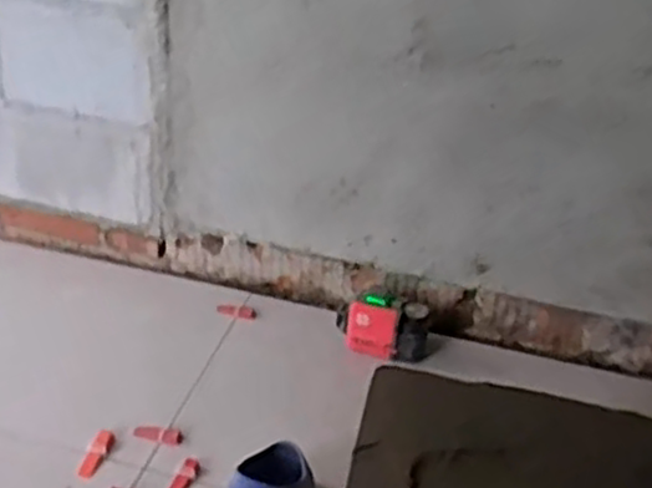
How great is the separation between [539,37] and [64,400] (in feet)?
3.02

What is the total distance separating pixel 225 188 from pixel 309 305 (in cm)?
27.2

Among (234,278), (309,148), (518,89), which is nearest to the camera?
(518,89)

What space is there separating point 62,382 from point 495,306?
0.76 metres

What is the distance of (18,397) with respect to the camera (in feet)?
4.47

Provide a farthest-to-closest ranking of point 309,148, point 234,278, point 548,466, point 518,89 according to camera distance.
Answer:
point 234,278 → point 309,148 → point 518,89 → point 548,466

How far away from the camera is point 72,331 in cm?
152.3

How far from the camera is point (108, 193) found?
1663mm

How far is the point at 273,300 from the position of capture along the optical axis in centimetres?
164.1

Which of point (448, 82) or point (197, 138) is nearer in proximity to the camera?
point (448, 82)

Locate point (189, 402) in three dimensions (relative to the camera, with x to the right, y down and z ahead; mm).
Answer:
(-217, 252, 1391)

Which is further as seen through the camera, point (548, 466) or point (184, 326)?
point (184, 326)

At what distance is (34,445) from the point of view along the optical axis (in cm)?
128.8

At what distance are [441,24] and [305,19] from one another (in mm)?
218

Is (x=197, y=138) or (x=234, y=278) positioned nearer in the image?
(x=197, y=138)

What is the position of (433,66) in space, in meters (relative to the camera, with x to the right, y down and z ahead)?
(0.170, -0.280, 1.376)

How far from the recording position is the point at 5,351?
1.46 metres

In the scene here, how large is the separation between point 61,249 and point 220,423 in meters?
0.59

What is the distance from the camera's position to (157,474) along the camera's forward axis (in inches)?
49.33

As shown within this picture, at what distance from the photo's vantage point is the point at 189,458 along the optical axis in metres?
1.28

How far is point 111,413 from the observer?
1351 mm

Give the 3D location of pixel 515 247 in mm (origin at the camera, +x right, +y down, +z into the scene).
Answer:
(325, 5, 1504)

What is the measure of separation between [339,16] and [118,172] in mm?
528
